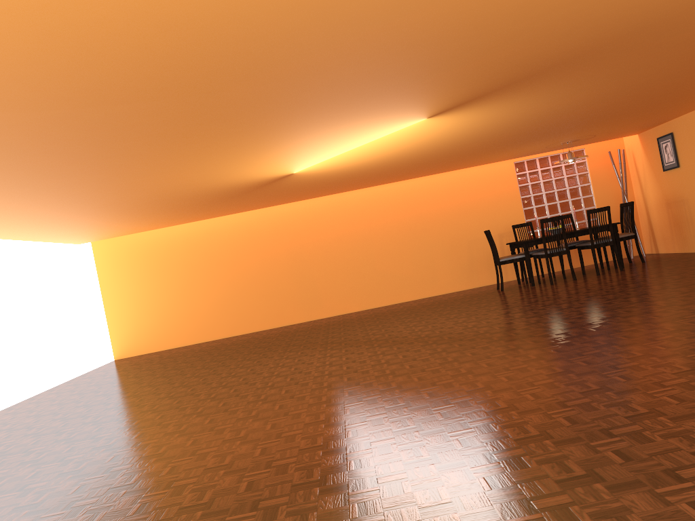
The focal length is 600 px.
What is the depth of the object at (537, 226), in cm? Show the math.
Opposite edges: (535, 219), (538, 237)
Real span: about 23.9 cm
Apparent span = sqrt((538 - 535)^2 + (237 - 219)^2) = 18 px
Distance from the camera = focal length * real span / apparent span = 600 * 23.9 / 18 = 796.7 cm
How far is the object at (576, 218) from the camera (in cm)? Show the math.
Opposite edges: (577, 210), (577, 229)
Real span: about 24.2 cm
Apparent span = 229 - 210 = 19 px
Distance from the camera = focal length * real span / apparent span = 600 * 24.2 / 19 = 764.2 cm
